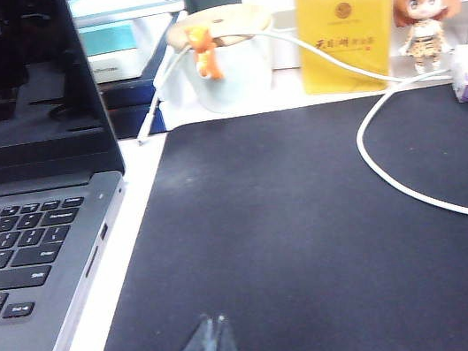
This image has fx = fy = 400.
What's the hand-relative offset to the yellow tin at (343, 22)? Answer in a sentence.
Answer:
The move that takes the tool tip to the yellow tin at (343, 22), in its own frame, is 8.3 cm right, 0.2 cm up and 31.9 cm forward.
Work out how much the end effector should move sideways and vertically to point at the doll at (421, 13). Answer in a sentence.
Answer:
Depth aside, aligning with the doll at (421, 13) needs a move of 15.2 cm right and 0.9 cm up.
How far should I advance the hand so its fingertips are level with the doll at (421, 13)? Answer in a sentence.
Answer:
The doll at (421, 13) lies ahead of the gripper tips, along the gripper axis, by 32.2 cm.
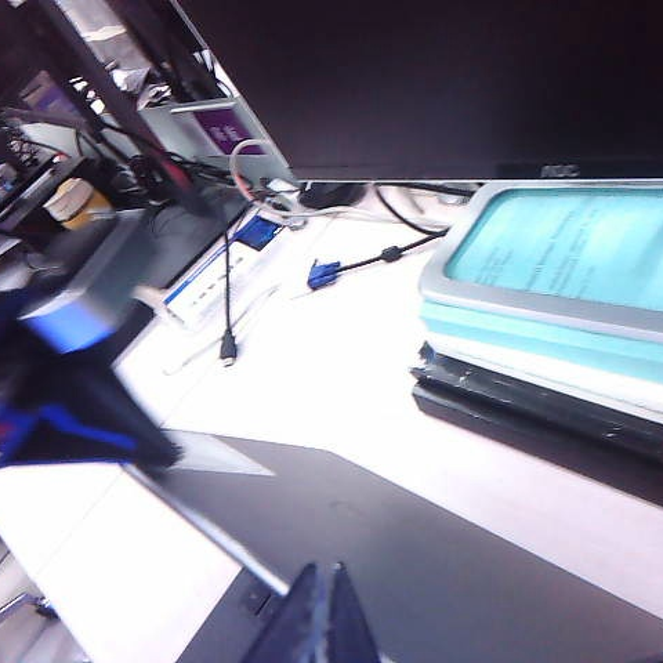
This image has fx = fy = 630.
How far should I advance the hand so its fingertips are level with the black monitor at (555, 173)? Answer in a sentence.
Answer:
The black monitor at (555, 173) lies ahead of the gripper tips, along the gripper axis, by 30.7 cm.
